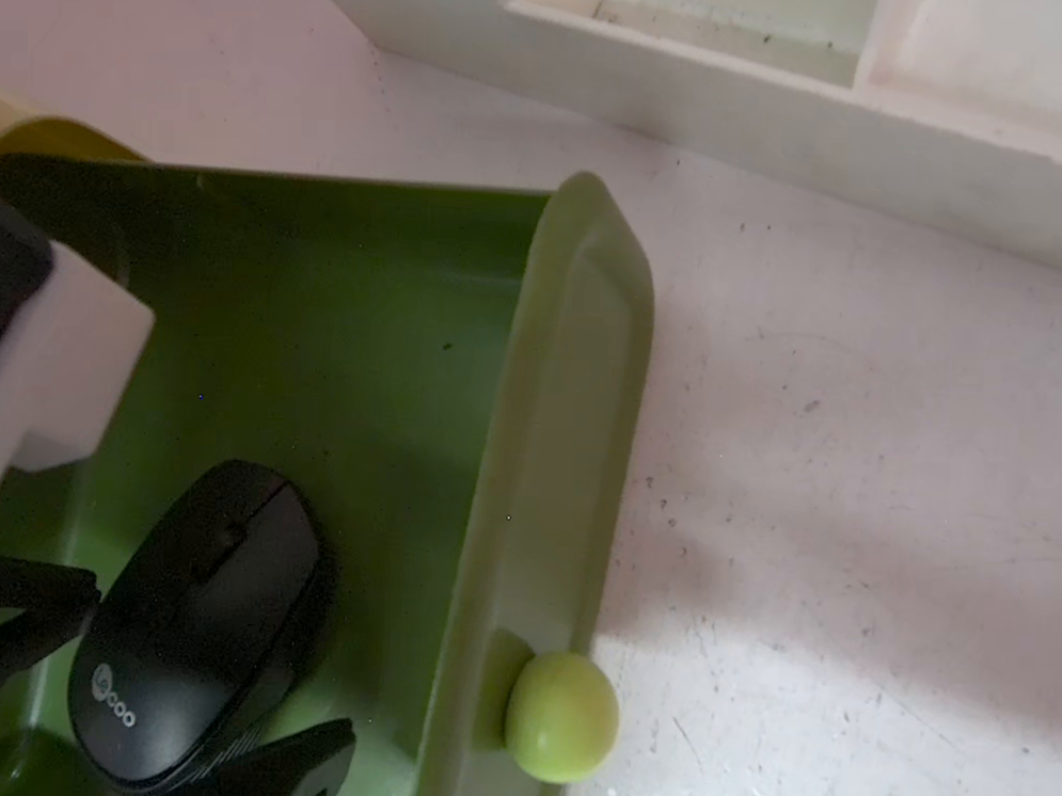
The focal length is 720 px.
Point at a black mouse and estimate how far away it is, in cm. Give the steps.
Location: (199, 642)
Opposite edges: (120, 576), (287, 693)
Apparent size = sqrt((287 - 120)^2 + (693 - 576)^2) = 204 px
Real size ≈ 6.0 cm
Depth = focal length * real size / apparent size = 720 * 6.0 / 204 = 21.2 cm
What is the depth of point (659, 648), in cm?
18.1
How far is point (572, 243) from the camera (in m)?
0.137
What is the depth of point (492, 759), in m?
0.142
